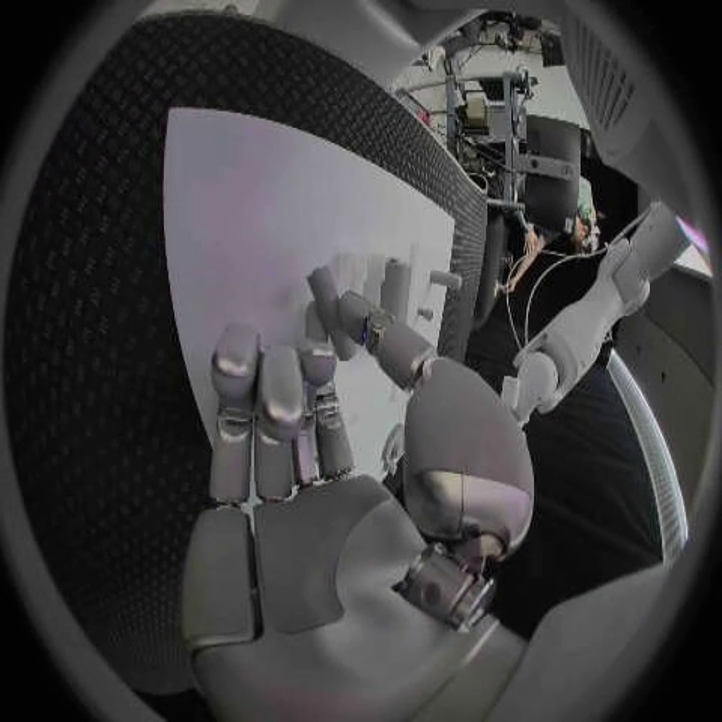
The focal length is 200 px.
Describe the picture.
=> A fisheye view shows a grey robotic hand with its fingers around a small cylinder over a pale flat panel on a dark textured surface, with a robot arm and cluttered equipment in the background.
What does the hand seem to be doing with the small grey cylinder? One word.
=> Grasping
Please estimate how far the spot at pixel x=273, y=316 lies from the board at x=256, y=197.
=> ~2.4 in
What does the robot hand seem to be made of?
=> Metal and grey plastic
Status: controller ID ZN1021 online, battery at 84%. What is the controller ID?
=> ZN1021
